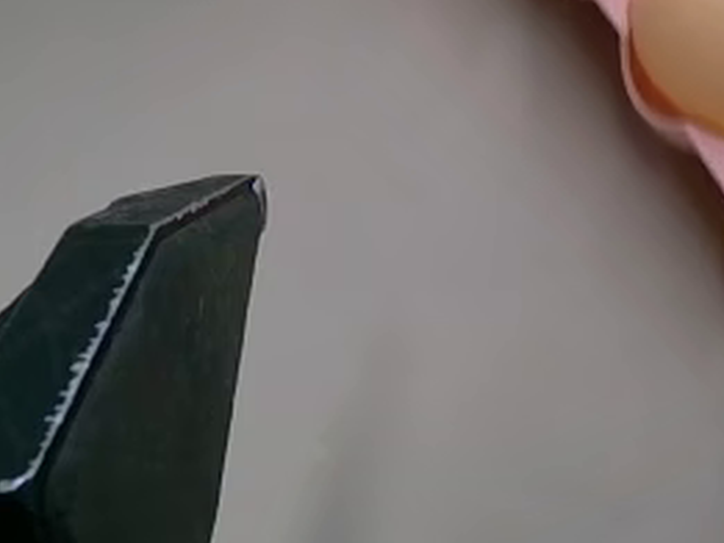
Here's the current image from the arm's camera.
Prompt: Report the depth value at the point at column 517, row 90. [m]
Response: 0.244

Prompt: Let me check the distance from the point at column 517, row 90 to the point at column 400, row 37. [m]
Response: 0.029

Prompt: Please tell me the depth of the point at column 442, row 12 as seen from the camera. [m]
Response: 0.249

